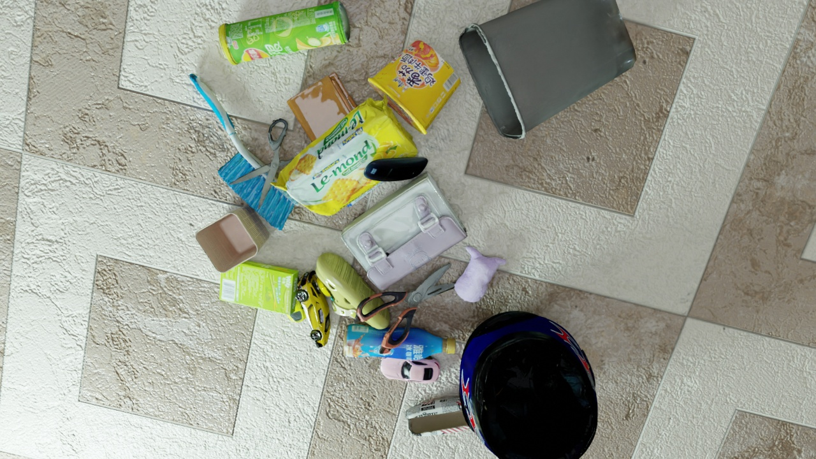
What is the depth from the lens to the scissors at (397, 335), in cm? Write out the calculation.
Edges: (343, 345), (456, 345)
Actual size parallel to the image plane: about 21.5 cm
Size in the image = 456 - 343 = 113 px
Focal length: about 580 px
Depth = focal length * actual size / size in the image = 580 * 21.5 / 113 = 110.4 cm
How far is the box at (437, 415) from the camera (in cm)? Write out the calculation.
Edges: (408, 426), (463, 413)
Actual size parallel to the image plane: about 11.4 cm
Size in the image = sqrt((463 - 408)^2 + (426 - 413)^2) = 57 px
Depth = focal length * actual size / size in the image = 580 * 11.4 / 57 = 116.0 cm
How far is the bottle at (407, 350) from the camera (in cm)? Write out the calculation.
Edges: (346, 340), (456, 345)
Actual size parallel to the image plane: about 21.8 cm
Size in the image = sqrt((456 - 346)^2 + (345 - 340)^2) = 110 px
Depth = focal length * actual size / size in the image = 580 * 21.8 / 110 = 114.9 cm
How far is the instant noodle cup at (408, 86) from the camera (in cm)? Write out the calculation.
Edges: (368, 78), (426, 134)
Actual size parallel to the image plane: about 13.9 cm
Size in the image = sqrt((426 - 368)^2 + (134 - 78)^2) = 81 px
Depth = focal length * actual size / size in the image = 580 * 13.9 / 81 = 99.5 cm
